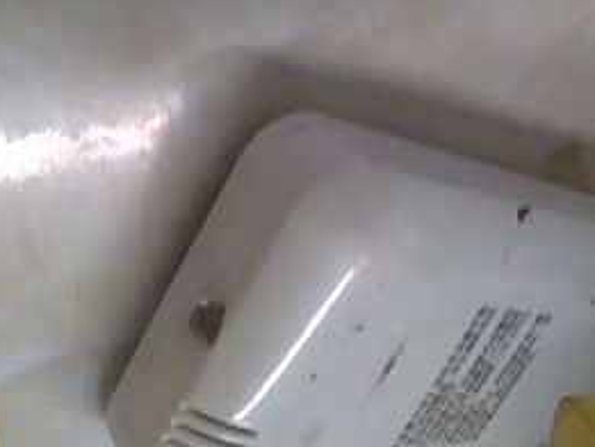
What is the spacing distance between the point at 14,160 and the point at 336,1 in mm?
42

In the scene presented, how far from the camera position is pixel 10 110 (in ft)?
0.30

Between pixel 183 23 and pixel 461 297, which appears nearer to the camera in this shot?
pixel 183 23

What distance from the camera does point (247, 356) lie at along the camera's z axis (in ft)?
0.35

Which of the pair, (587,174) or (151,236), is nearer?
(151,236)

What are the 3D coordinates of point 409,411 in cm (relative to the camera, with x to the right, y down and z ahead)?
(1.5, 2.6, 12.9)

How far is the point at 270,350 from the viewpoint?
107 millimetres

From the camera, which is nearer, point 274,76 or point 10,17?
point 10,17

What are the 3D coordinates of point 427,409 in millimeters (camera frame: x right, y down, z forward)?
(18, 26, 132)

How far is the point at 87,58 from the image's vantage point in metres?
0.09

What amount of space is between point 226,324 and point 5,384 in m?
0.03

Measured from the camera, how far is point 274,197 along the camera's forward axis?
105 millimetres

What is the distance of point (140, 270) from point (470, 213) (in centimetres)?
4.2

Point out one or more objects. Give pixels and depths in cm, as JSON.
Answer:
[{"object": "printed label", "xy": [475, 379], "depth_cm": 13.4}]

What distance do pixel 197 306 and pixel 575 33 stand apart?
0.229 feet

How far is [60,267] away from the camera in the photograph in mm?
107

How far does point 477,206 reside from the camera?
116mm

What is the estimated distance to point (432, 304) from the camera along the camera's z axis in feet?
0.38
